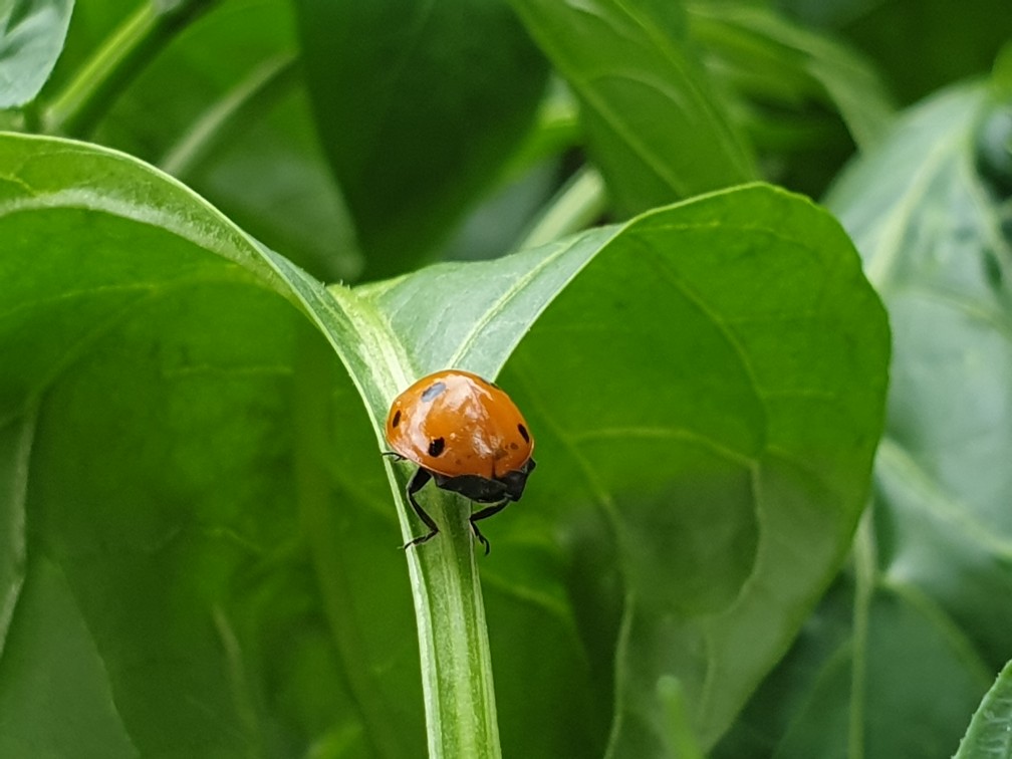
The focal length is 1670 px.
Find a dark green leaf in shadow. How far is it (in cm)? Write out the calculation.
Pixel: (665, 450)
Edge pixels: (620, 753), (702, 199)
Span in pixels = √((702 - 620)² + (753 - 199)²) = 560 px
Physical span ≈ 2.4 cm
Depth = focal length × physical span / span in pixels = 1670 × 2.4 / 560 = 7.2 cm
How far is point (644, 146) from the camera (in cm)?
8.6
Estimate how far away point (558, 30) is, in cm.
8.3
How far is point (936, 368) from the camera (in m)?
0.089
